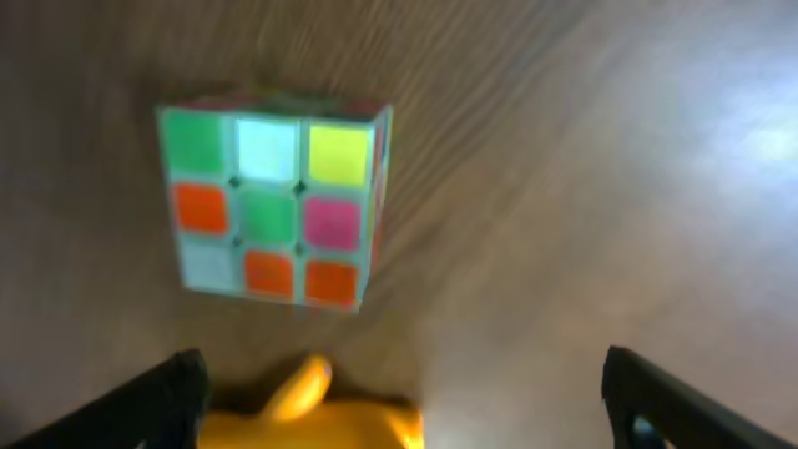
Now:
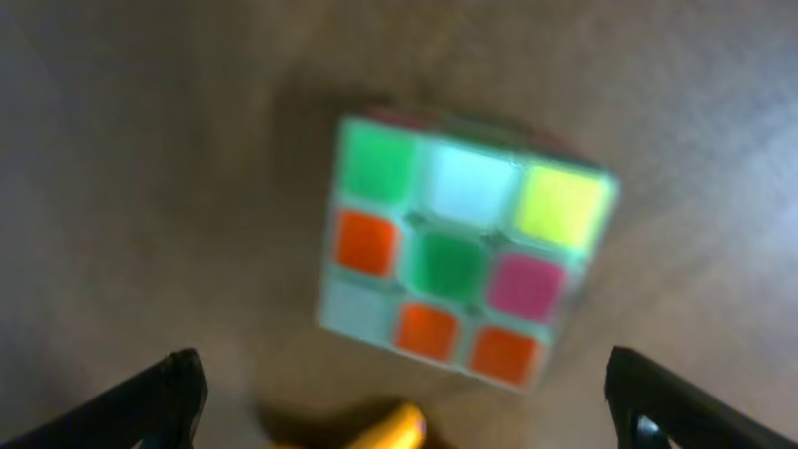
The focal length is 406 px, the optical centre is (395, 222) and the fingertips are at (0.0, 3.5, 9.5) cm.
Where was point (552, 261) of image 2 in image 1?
[347, 199]
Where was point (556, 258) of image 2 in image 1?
[349, 197]
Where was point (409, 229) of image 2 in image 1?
[232, 192]
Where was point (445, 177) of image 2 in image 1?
[244, 144]
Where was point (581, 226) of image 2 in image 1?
[361, 168]
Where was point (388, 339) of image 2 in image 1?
[240, 287]
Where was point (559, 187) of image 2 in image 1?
[336, 140]
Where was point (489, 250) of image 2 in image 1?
[294, 198]
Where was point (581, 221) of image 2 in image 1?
[361, 164]
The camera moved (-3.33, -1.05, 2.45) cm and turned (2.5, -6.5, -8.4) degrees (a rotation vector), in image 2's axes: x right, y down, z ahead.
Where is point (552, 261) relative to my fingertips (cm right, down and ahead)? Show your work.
Same point in image 1: (347, 199)
Lens distortion: small
With the camera's turn undone = (347, 199) rotated by (-2.5, 6.5, 8.4) degrees = (396, 213)
Parallax in x = 396 − 552 = -156 px
Pixels from centre = 396 − 395 = 1 px
Depth = (focal length × move right − pixels from centre × move ahead) / parallax = (406 × (-3.33) − 1 × 2.45) / (-156) = (-1351.98 − 2.45) / (-156) = -1354.43 / (-156) = 8.7 cm
Right of the camera = (x − centre x) × depth / focal length = (552 − 395) × 8.7 / 406 = 3.4 cm
Down from the camera = (y − centre y) × depth / focal length = (261 − 222) × 8.7 / 406 = 0.8 cm
Offset = (right, down, depth) − fingertips = (3.4, 0.8, 8.7) − (0.0, 3.5, 9.5) = (3.4, -2.7, -0.8) cm
Between the fingers? no
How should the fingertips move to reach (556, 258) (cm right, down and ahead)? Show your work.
Same point in image 1: (349, 197)
Lens distortion: small
With the camera's turn undone = (349, 197) rotated by (-2.5, 6.5, 8.4) degrees = (398, 212)
Parallax in x = 398 − 556 = -158 px
Pixels from centre = 398 − 395 = 3 px
Depth = (focal length × move right − pixels from centre × move ahead) / parallax = (406 × (-3.33) − 3 × 2.45) / (-158) = (-1351.98 − 7.35) / (-158) = -1359.33 / (-158) = 8.6 cm
Right of the camera = (x − centre x) × depth / focal length = (556 − 395) × 8.6 / 406 = 3.4 cm
Down from the camera = (y − centre y) × depth / focal length = (258 − 222) × 8.6 / 406 = 0.8 cm
Offset = (right, down, depth) − fingertips = (3.4, 0.8, 8.6) − (0.0, 3.5, 9.5) = (3.4, -2.7, -0.9) cm
Between the fingers? no
